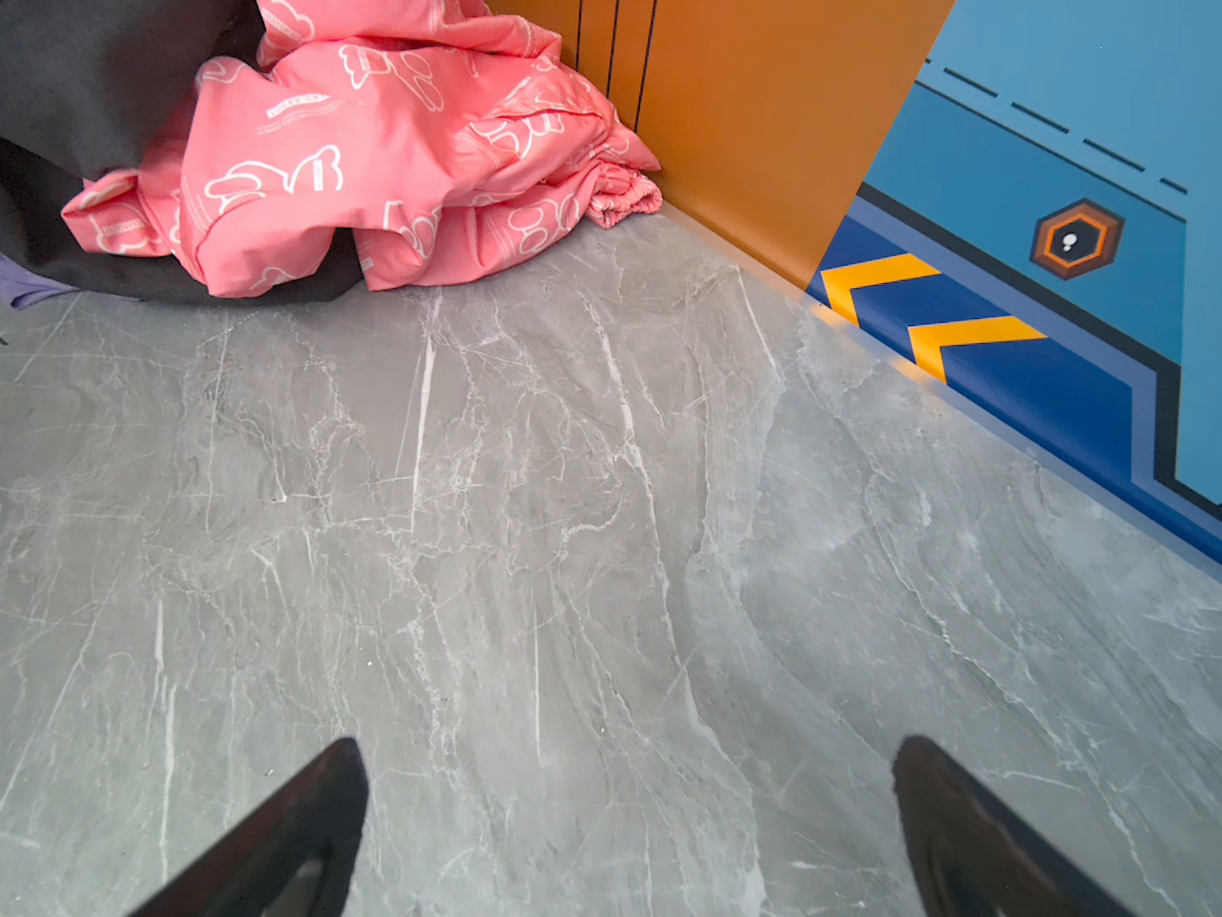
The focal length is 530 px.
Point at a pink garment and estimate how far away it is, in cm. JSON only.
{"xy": [418, 130], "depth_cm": 32.4}
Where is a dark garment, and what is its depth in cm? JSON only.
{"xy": [33, 90], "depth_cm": 24.6}
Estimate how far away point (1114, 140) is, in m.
0.301
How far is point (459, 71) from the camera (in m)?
0.382
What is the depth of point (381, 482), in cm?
30.2
